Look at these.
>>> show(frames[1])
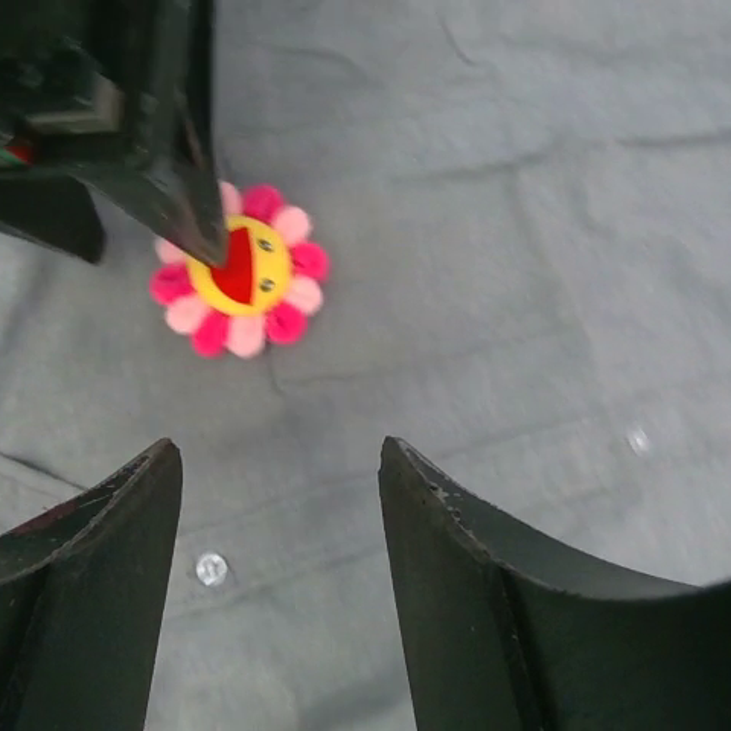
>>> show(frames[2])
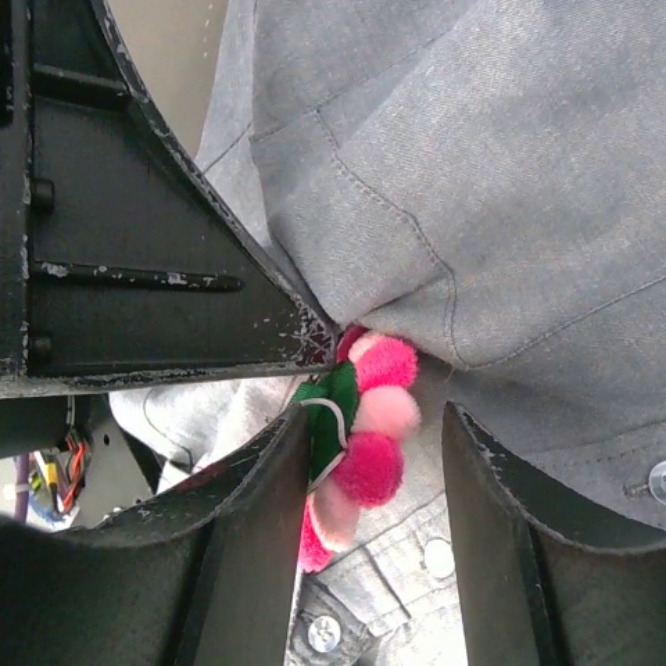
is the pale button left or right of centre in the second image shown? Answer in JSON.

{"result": "right"}

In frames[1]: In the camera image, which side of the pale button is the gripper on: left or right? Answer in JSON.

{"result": "right"}

